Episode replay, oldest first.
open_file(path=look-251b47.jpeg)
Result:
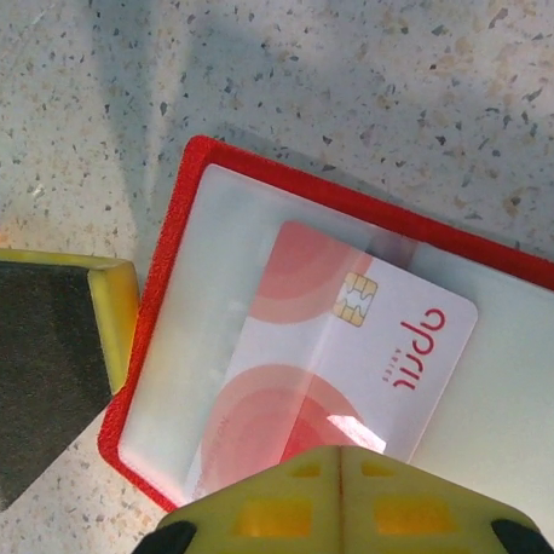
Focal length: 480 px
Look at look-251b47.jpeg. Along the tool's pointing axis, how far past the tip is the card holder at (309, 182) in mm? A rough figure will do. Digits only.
53

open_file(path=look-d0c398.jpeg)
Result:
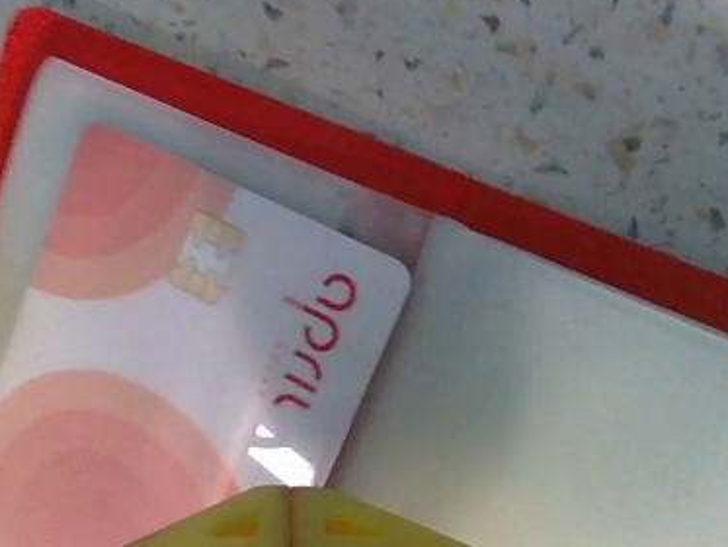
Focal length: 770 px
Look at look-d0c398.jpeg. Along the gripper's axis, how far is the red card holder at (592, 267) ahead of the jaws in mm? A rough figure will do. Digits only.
13

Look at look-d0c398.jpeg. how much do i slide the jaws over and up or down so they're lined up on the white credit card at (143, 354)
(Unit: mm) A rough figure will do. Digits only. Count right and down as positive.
(-21, -10)

